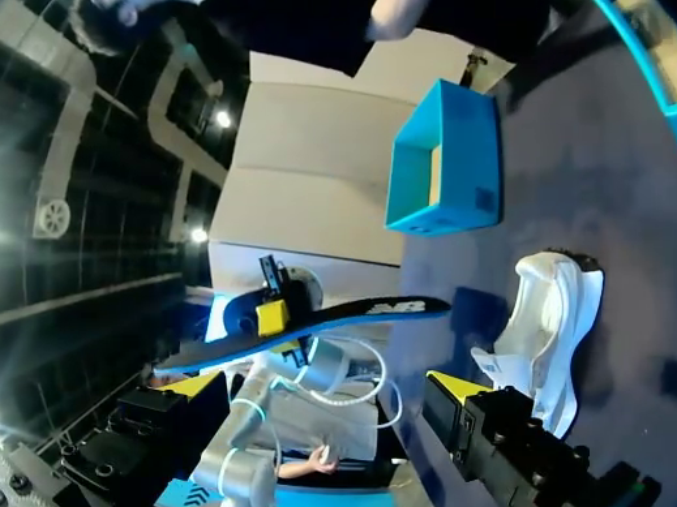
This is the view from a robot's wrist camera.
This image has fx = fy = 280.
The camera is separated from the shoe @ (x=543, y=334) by 28 cm.
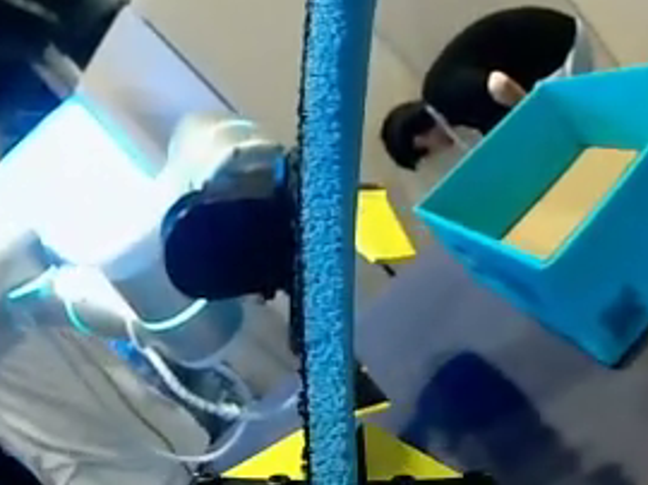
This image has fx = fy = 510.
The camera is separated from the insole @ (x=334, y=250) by 6 cm.
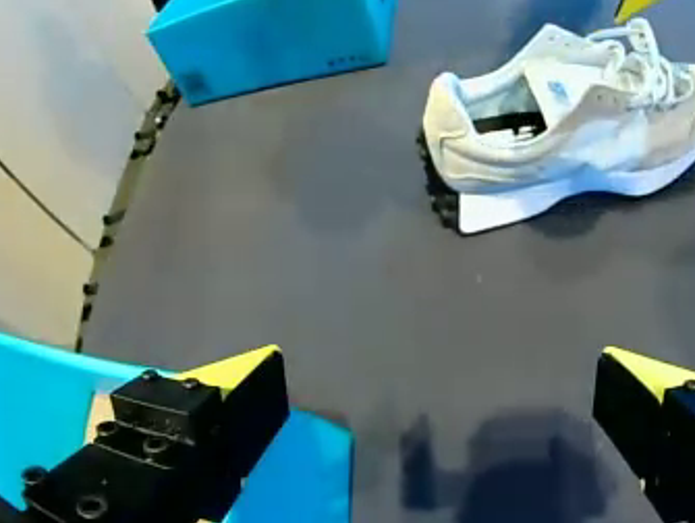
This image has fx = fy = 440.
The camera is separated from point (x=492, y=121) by 33 cm.
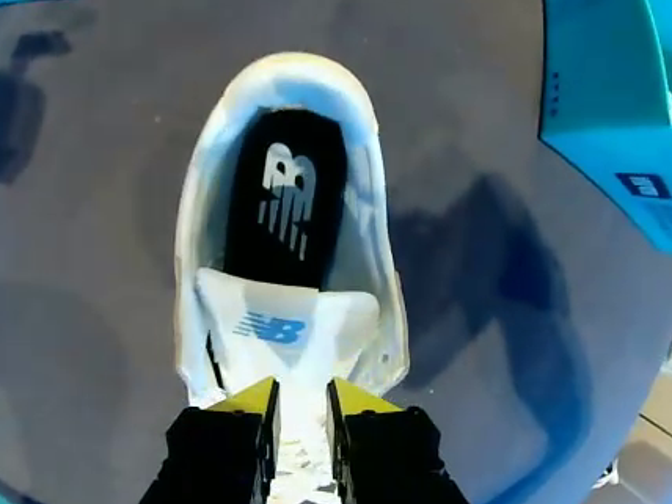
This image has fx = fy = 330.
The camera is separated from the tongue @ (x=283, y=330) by 11 cm.
